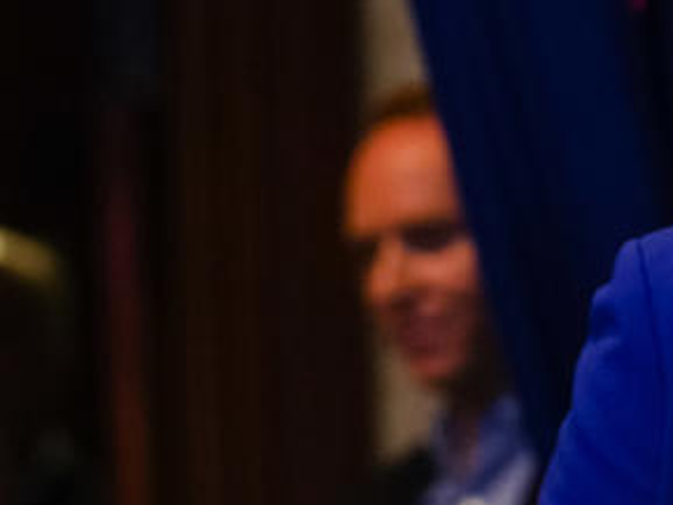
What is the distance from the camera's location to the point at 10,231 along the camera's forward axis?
54.5 ft

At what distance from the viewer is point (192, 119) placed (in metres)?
11.1

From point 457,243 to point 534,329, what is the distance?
1.70 meters

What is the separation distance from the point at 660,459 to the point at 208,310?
6613 millimetres

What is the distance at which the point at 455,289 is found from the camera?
759cm

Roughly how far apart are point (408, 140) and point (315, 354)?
2885mm

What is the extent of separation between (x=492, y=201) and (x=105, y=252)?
31.1 ft

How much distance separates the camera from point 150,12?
48.3 ft

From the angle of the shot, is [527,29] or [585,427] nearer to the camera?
[585,427]

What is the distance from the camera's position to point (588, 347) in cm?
454

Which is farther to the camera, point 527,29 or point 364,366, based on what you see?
point 364,366

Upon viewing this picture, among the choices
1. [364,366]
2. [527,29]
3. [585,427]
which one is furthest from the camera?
[364,366]

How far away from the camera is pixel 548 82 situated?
233 inches

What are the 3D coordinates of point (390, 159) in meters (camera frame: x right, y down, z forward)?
(0.07, -0.12, 7.77)

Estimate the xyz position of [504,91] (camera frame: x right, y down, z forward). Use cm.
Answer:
(16, -15, 593)

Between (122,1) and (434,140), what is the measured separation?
23.2ft

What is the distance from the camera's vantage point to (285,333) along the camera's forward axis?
1067cm

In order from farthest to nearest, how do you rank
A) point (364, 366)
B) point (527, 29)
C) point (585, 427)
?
point (364, 366) → point (527, 29) → point (585, 427)

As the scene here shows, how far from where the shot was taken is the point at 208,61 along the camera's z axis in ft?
36.2

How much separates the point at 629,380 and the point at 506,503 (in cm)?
291

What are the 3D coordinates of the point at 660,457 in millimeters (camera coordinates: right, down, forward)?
(231, 146, 4409)

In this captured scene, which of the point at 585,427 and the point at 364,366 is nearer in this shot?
the point at 585,427

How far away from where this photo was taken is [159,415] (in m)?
13.5
